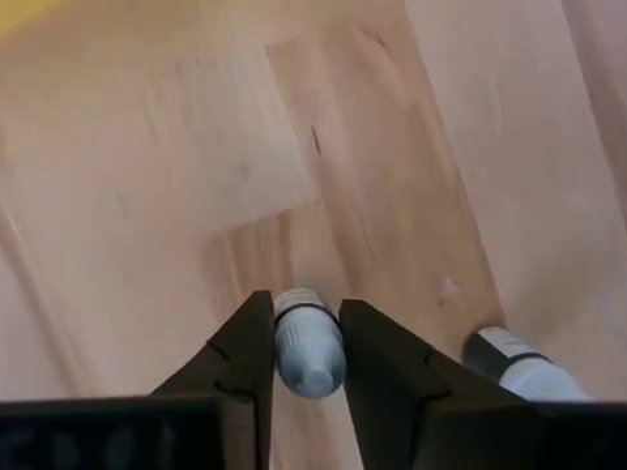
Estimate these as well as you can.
Input: How far away is the small whitish food coloring bottle located at (307, 345) from the hand's fingertips? Report lengths in m.
Output: 0.022 m
